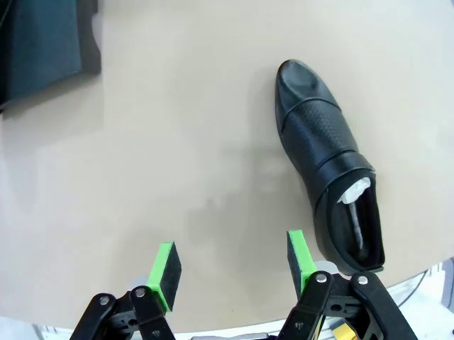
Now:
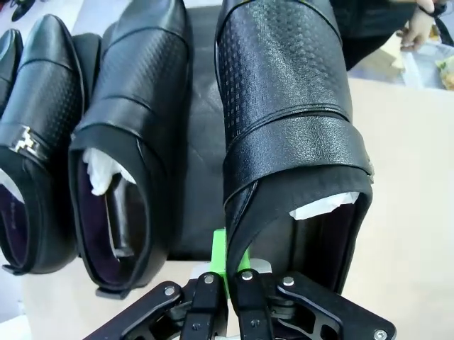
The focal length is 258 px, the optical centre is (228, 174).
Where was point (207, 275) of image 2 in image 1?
on the gripper
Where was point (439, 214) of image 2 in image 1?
[255, 39]
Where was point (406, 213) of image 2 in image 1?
[204, 40]
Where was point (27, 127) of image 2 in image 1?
out of view
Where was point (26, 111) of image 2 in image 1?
out of view
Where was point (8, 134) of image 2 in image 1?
out of view
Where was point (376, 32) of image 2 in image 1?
out of view
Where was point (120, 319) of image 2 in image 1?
on the gripper
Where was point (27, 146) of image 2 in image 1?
out of view
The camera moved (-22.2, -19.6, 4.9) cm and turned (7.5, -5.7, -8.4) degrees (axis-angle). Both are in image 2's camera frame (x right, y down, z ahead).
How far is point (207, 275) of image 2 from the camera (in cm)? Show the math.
In image 1: it moves with the camera, so can't triangulate
Depth by eye ~ 10.7 cm
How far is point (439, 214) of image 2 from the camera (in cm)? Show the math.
In image 1: (255, 39)
Lens distortion: too large to triangulate
Depth by eye ~ 28.9 cm
